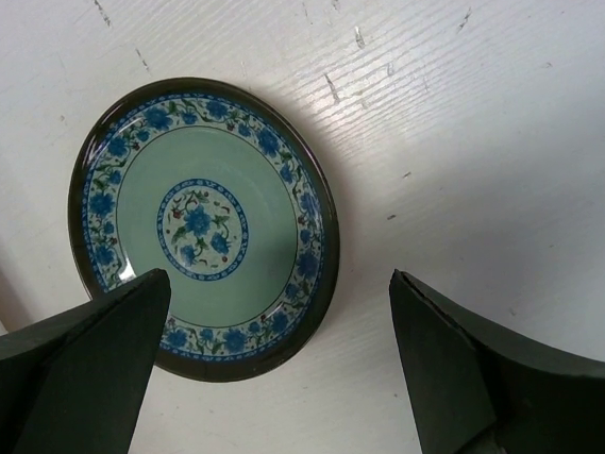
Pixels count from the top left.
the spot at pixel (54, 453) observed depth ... 79mm
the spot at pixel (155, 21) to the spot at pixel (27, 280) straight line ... 187mm
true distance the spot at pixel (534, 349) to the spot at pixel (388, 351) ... 145mm
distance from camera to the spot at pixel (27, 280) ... 273mm
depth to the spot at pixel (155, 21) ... 216mm
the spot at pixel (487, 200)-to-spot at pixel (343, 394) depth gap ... 38mm
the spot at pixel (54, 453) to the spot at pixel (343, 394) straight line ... 176mm
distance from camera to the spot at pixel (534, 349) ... 81mm
